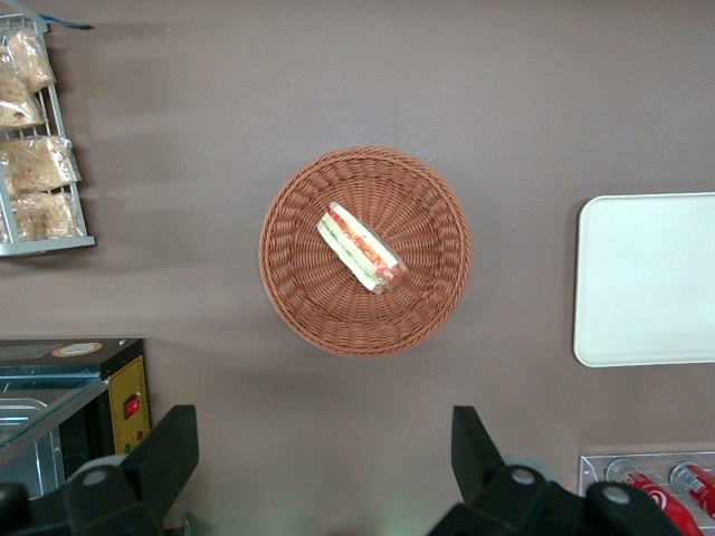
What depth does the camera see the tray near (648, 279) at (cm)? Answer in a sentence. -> In camera coordinates, the tray near (648, 279) has a depth of 64.7 cm.
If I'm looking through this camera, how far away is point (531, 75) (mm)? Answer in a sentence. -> The distance between the lens and point (531, 75) is 602 mm.
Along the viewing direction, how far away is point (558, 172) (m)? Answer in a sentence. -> Point (558, 172) is at a depth of 0.623 m.
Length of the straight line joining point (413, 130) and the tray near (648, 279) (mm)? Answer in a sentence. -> Point (413, 130) and the tray near (648, 279) are 417 mm apart.
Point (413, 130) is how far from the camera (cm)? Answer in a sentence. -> From where the picture was taken, point (413, 130) is about 61.1 cm away.
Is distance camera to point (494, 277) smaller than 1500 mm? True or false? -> True.
